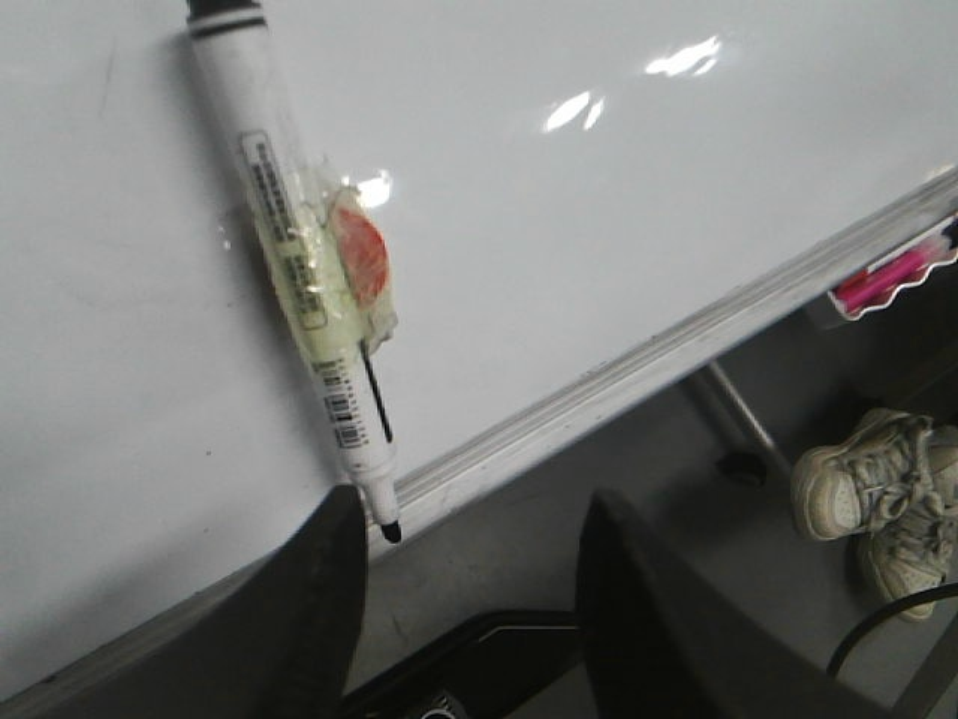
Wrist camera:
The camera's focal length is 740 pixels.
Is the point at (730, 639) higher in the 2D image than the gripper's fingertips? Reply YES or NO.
NO.
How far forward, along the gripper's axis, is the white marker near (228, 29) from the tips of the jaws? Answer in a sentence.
For the fingertips to be even with the white marker near (228, 29), the arm must advance 0.072 m.
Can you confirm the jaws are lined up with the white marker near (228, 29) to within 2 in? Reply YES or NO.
NO
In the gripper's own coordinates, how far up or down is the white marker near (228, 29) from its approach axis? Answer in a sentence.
The up/down offset of the white marker near (228, 29) from the tool axis, in the gripper's frame, is 0.076 m up.
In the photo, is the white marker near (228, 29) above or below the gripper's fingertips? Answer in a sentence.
The white marker near (228, 29) appears above the gripper's fingertips in the photo.
